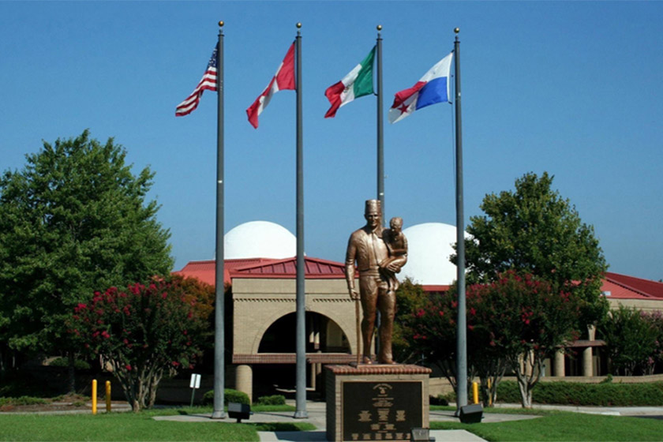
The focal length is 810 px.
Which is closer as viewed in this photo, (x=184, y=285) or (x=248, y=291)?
(x=248, y=291)

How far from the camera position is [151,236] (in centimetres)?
3875

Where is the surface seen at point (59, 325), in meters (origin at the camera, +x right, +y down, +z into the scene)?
(-11.94, 4.59, 35.41)

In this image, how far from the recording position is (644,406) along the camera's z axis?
37906 millimetres

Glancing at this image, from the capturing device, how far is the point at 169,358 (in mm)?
25234

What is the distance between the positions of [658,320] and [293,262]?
22483 millimetres

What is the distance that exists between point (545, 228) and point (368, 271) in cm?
2659

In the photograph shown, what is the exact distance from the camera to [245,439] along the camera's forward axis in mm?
15312

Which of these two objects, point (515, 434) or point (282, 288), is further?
point (282, 288)

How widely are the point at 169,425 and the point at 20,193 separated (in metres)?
23.1

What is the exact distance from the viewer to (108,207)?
118 feet

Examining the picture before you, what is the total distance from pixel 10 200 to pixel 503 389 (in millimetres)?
24311

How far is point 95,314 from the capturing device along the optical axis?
80.7ft

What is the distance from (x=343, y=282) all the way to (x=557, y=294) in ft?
36.1

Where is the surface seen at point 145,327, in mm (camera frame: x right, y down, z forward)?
(-5685, 3247, 24656)

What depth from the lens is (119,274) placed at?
36031mm

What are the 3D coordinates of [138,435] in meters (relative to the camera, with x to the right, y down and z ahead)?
(-3.71, 4.12, 15.52)

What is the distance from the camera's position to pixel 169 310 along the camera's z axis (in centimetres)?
2491

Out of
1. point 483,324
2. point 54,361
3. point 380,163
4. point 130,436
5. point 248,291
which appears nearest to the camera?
point 130,436

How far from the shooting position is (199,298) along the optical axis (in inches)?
1609

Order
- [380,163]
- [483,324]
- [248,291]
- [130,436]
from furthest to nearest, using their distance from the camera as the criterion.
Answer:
[248,291], [483,324], [380,163], [130,436]

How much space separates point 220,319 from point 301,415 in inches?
126

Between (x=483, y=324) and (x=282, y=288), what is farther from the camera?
(x=282, y=288)
